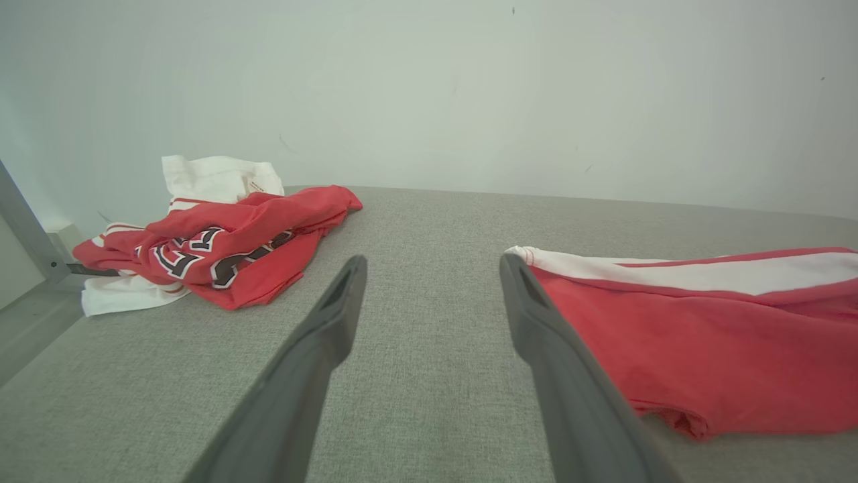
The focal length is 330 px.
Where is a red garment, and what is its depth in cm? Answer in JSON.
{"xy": [201, 249], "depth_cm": 24.0}
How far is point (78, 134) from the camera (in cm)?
61.0
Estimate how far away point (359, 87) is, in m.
0.56
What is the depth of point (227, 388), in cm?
20.3
